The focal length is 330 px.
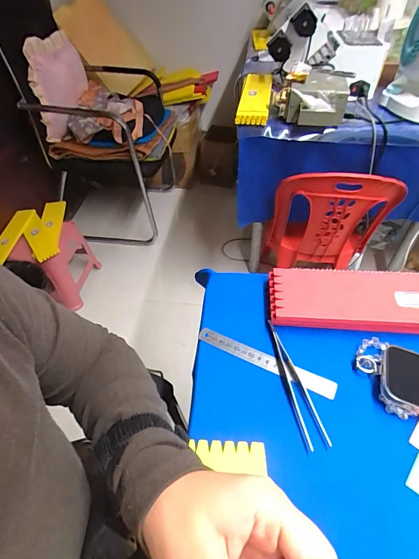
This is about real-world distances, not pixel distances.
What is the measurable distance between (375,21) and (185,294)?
114.1 cm

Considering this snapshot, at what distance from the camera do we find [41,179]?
142.6cm

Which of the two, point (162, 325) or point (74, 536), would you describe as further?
point (162, 325)

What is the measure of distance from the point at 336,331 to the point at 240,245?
1228mm

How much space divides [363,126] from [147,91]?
3.941ft

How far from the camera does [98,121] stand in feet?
4.423

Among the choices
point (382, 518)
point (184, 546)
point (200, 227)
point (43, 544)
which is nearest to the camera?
point (184, 546)

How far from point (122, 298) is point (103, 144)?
662 mm

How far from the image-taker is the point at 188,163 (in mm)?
1898

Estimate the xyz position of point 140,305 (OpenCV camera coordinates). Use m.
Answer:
(-0.289, 0.110, 1.381)

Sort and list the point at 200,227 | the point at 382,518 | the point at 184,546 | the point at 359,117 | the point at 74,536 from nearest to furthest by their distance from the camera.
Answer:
1. the point at 184,546
2. the point at 74,536
3. the point at 382,518
4. the point at 359,117
5. the point at 200,227

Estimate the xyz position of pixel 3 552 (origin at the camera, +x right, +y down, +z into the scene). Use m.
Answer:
(-0.118, 0.156, 0.188)

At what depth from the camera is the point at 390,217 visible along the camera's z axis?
1.130m

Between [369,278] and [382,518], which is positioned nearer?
[382,518]

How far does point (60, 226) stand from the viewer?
1358 mm

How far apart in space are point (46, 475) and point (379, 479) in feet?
0.965

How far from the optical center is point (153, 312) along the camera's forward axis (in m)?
1.357

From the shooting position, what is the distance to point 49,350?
268mm

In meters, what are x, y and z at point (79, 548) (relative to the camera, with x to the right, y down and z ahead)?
(-0.092, 0.190, 0.232)

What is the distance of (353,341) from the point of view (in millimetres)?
417

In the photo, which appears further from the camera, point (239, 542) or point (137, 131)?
point (137, 131)

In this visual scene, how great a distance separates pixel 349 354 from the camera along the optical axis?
0.406 m

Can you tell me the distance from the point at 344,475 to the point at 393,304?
216 millimetres
